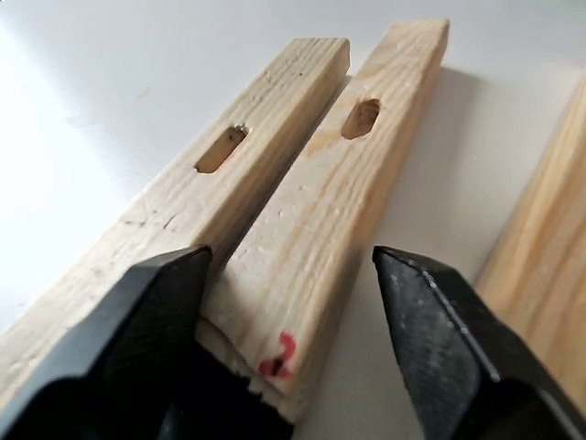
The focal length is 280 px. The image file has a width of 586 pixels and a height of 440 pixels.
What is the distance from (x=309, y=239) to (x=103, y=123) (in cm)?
16.8

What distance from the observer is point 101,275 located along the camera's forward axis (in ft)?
0.29

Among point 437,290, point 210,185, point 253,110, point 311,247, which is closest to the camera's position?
point 437,290

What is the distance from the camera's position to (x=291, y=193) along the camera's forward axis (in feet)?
0.33

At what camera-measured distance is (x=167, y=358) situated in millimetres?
71

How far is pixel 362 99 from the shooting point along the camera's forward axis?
5.12 inches

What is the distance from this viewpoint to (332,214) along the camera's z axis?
0.09 m

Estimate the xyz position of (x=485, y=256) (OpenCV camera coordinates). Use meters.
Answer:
(0.077, 0.008, 0.111)

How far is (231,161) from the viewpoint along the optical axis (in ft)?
0.38

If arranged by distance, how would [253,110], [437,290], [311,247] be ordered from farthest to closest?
[253,110]
[311,247]
[437,290]

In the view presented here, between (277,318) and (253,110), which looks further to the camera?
(253,110)

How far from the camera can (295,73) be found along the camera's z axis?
0.493 ft

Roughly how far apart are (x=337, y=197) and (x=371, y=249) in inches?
1.32

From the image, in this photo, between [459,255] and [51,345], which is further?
[459,255]

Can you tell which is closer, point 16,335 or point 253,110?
point 16,335

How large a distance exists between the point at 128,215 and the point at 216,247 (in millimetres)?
34

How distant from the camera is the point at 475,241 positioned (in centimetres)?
11.5

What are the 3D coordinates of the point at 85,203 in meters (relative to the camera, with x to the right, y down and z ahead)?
(-0.102, -0.016, 0.137)

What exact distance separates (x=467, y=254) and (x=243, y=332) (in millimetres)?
93

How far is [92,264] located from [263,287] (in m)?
0.06

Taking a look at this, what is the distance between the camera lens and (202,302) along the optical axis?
3.46 inches

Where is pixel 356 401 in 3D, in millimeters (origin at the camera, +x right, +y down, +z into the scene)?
(20, 52, 87)

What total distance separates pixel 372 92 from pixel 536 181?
88mm
